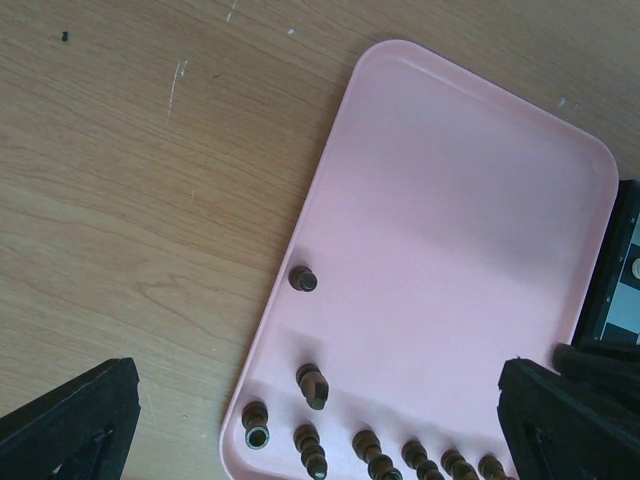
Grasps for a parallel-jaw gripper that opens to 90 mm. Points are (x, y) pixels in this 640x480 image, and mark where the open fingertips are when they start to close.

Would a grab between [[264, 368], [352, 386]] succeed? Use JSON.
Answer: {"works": true}

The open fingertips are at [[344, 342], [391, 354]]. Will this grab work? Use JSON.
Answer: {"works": false, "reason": "misses"}

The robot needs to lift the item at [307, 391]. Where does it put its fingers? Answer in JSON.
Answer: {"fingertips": [[283, 373], [333, 385]]}

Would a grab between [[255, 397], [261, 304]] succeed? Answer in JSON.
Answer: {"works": false, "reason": "misses"}

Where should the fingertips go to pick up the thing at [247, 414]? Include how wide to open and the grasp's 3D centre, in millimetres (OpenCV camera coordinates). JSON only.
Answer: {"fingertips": [[224, 423], [285, 411]], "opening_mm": 38, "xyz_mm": [-38, 109, 242]}

